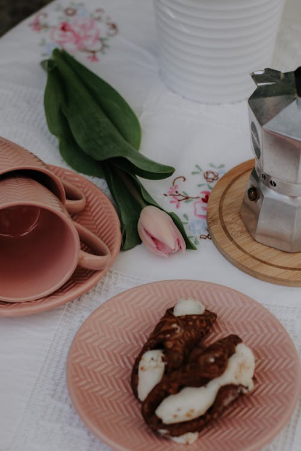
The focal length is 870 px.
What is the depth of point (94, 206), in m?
0.751
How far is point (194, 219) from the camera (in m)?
0.768
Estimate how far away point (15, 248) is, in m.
0.709
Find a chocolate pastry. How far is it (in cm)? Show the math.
Pixel: (200, 377)
Edges: (150, 426), (249, 349)
Size in pixels = √((249 - 150)² + (426 - 349)²) = 125 px
Real size ≈ 8.5 cm
Depth = focal length × real size / size in pixels = 870 × 8.5 / 125 = 59.2 cm
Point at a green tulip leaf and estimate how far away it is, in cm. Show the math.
Pixel: (100, 127)
Edges: (53, 53), (150, 178)
Size in pixels = √((150 - 53)² + (178 - 53)²) = 158 px
Real size ≈ 14.6 cm
Depth = focal length × real size / size in pixels = 870 × 14.6 / 158 = 80.4 cm
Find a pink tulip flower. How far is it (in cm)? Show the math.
Pixel: (159, 232)
Edges: (142, 210), (175, 251)
Size in pixels = √((175 - 142)² + (251 - 210)²) = 53 px
Real size ≈ 4.4 cm
Depth = focal length × real size / size in pixels = 870 × 4.4 / 53 = 72.2 cm
